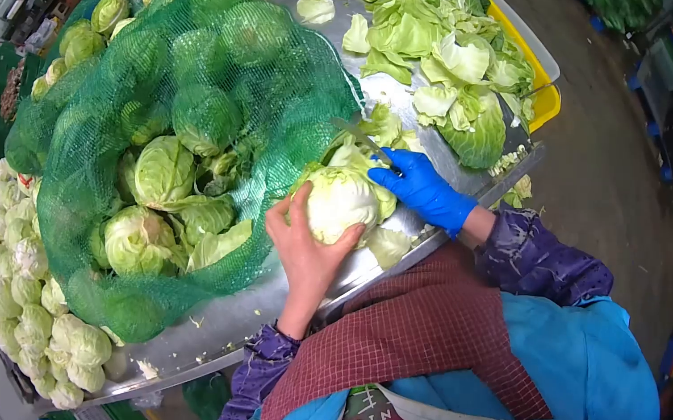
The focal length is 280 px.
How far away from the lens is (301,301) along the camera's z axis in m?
0.313

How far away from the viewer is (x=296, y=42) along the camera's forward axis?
37.6cm

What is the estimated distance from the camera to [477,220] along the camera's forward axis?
0.289 meters

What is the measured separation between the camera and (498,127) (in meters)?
0.399

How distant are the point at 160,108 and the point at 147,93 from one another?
0.126ft

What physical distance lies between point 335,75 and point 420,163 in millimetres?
185

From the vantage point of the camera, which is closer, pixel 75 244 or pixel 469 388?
pixel 469 388

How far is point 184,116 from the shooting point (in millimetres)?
352

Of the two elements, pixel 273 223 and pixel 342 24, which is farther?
pixel 342 24

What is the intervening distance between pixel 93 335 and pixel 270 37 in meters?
0.747

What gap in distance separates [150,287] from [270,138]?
0.299m

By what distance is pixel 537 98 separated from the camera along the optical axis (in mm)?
660

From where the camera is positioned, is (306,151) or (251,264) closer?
(251,264)

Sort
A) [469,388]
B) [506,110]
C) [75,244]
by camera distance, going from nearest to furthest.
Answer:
[469,388], [75,244], [506,110]

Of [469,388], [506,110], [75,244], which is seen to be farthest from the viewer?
[506,110]

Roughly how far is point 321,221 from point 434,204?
0.138 meters

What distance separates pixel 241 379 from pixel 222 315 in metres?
0.201

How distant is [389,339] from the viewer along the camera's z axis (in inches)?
8.41

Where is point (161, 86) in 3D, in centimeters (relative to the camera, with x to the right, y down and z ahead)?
(-27.5, -19.6, 34.0)

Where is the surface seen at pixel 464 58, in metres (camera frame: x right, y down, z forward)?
(0.247, -0.277, 0.419)

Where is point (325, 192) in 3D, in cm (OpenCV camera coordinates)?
(-1.3, -2.2, 34.1)

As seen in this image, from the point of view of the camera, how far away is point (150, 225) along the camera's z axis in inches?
14.73

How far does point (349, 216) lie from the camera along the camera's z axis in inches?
13.21
